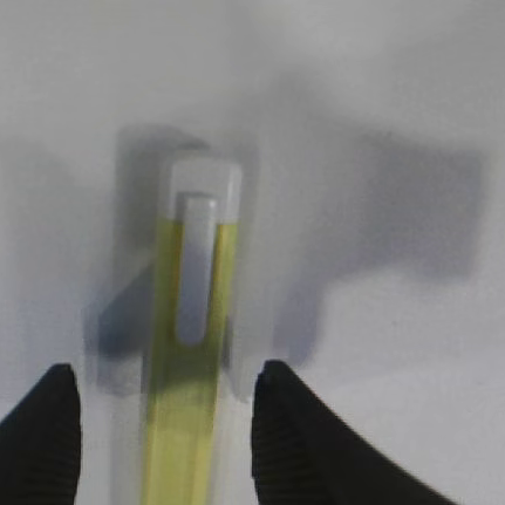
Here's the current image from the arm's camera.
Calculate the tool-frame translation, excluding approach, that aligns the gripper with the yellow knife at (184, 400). 0.5 cm to the right, then 0.6 cm down
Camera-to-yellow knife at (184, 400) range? 12.4 cm
